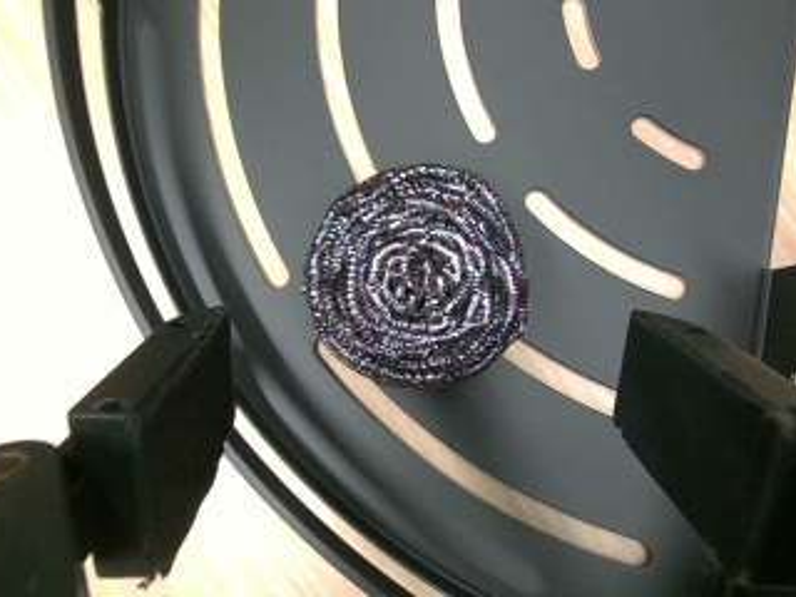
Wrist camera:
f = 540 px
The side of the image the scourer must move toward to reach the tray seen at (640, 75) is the right.
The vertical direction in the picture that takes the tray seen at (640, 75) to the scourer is down.
